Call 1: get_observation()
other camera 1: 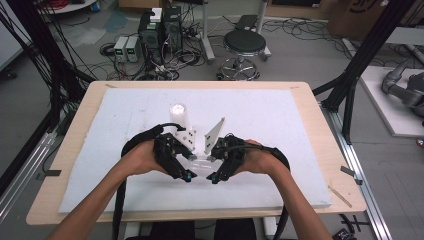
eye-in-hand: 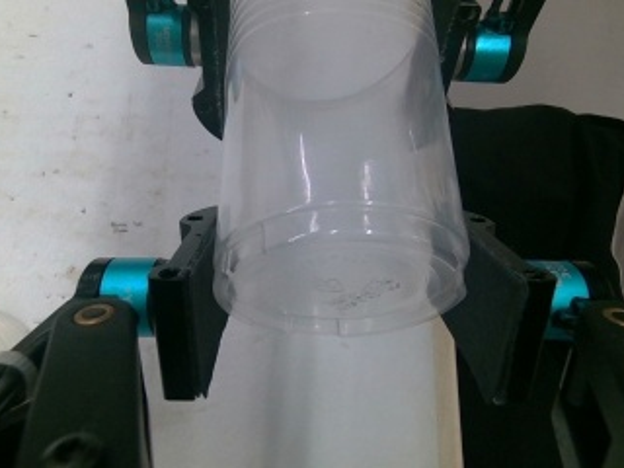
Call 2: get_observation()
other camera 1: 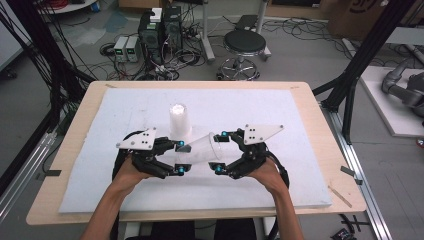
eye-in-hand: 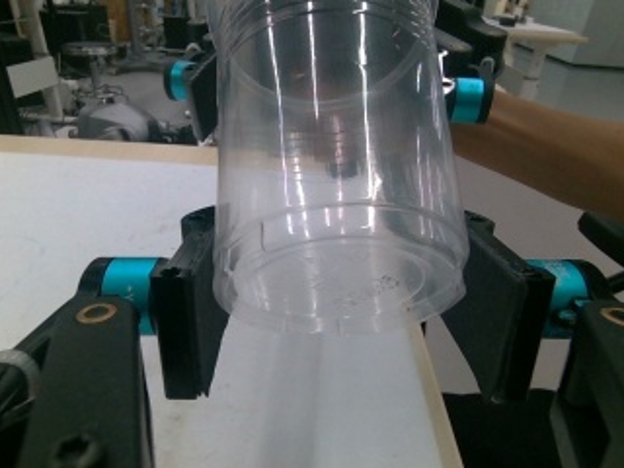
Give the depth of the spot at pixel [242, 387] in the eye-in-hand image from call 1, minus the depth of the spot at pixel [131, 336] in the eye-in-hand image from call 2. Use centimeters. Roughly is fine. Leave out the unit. 14
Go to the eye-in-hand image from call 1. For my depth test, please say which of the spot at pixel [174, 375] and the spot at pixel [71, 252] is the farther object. spot at pixel [71, 252]
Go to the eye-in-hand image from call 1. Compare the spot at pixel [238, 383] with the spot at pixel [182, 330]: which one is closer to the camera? spot at pixel [182, 330]
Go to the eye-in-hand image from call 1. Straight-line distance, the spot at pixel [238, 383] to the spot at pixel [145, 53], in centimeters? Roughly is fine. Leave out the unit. 15
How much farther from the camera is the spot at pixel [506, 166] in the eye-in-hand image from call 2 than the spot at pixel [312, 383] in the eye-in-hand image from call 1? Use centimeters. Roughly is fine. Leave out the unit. 11
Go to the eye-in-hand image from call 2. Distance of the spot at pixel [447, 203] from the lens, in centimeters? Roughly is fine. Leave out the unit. 8
